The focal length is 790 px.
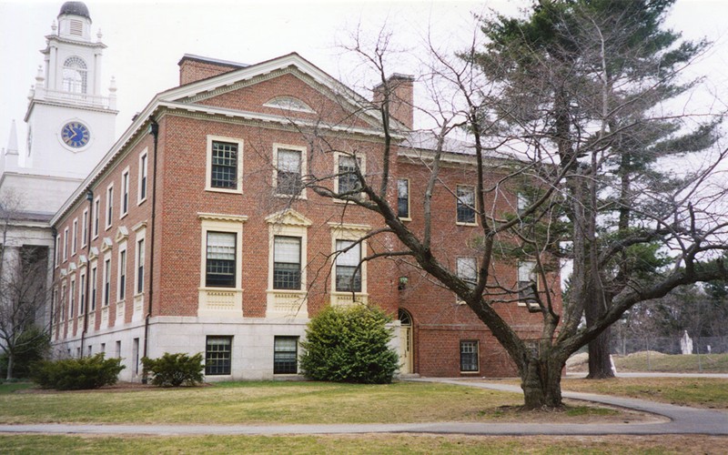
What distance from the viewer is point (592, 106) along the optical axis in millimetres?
16625

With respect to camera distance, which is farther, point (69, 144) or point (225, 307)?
point (69, 144)

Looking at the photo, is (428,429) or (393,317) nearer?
(428,429)

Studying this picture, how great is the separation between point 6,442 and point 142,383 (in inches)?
574

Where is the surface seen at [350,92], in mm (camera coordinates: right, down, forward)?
(-304, -3113, 18141)

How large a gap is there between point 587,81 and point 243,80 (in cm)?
1482

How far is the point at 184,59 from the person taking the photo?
1209 inches

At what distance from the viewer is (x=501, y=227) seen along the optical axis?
16.0m

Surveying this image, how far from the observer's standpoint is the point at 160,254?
27406 mm

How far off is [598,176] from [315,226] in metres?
14.9

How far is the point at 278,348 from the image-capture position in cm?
2894

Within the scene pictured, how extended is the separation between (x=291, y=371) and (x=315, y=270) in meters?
3.86

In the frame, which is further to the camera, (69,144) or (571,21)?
(69,144)

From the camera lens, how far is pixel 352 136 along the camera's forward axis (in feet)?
96.2

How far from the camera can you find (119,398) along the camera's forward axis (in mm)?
21531

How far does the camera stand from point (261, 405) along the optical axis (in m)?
19.0

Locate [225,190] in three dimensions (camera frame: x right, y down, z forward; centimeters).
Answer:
(-504, -134, 2861)

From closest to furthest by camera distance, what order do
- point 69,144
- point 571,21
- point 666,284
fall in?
point 666,284 < point 571,21 < point 69,144

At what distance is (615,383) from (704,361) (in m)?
21.0

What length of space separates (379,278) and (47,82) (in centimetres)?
4761

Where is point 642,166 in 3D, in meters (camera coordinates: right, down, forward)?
(7.17, -1.56, 20.31)

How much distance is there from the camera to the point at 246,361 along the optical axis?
28.0 metres

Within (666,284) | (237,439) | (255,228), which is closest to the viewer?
(237,439)
